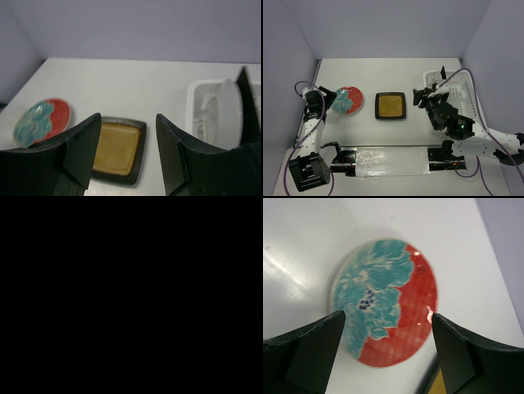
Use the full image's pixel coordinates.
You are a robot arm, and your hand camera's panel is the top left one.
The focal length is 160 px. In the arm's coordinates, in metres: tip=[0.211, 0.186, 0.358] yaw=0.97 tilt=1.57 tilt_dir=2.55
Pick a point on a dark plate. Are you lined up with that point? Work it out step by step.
Dark plate: pixel (246, 101)
Spot straight below the gripper: (154, 189)
Offset right in the image ≈ 0.203 m
Offset up in the image ≈ 0.114 m
Image right, in the arm's axes = (cos(yaw), sin(yaw)) = (cos(0.97), sin(0.97)) = (0.565, 0.825)
Image up, in the arm's axes = (-sin(yaw), cos(yaw)) = (-0.825, 0.565)
Move = offset right * image right + offset up * image up = 0.203 * (0.565, 0.825) + 0.114 * (-0.825, 0.565) = (0.021, 0.232) m
Goal = tip + move = (0.211, 0.186) + (0.021, 0.232) = (0.232, 0.418) m
Distance to move = sqrt(0.021^2 + 0.232^2) = 0.233 m
Lined up (within 0.02 m)? 0.233 >= 0.02, so no
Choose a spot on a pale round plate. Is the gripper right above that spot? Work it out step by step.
Pale round plate: pixel (230, 112)
Spot straight below the gripper: (154, 189)
Offset right in the image ≈ 0.171 m
Offset up in the image ≈ 0.100 m
Image right, in the arm's axes = (cos(yaw), sin(yaw)) = (cos(0.97), sin(0.97)) = (0.565, 0.825)
Image up, in the arm's axes = (-sin(yaw), cos(yaw)) = (-0.825, 0.565)
Move = offset right * image right + offset up * image up = 0.171 * (0.565, 0.825) + 0.100 * (-0.825, 0.565) = (0.014, 0.198) m
Goal = tip + move = (0.211, 0.186) + (0.014, 0.198) = (0.225, 0.384) m
Distance to move = sqrt(0.014^2 + 0.198^2) = 0.198 m
Lined up (within 0.02 m)? 0.198 >= 0.02, so no
